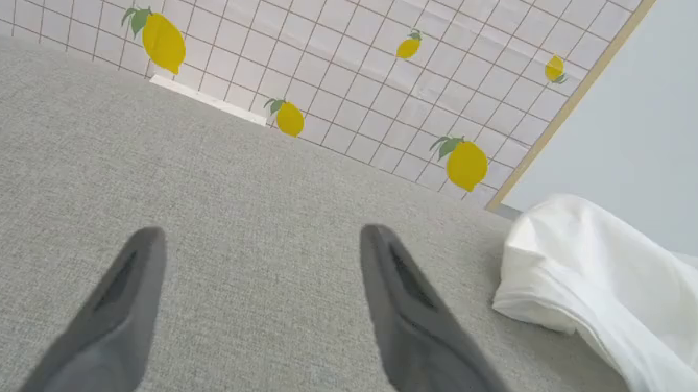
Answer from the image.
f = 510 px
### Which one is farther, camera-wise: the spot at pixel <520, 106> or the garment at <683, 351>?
the spot at pixel <520, 106>

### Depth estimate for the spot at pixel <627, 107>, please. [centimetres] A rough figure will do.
118 cm

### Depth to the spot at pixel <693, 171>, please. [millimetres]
1278 mm

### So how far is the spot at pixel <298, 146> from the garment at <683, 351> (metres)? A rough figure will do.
0.28 m

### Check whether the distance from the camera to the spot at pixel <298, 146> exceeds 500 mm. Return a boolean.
false

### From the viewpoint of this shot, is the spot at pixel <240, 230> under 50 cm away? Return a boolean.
true

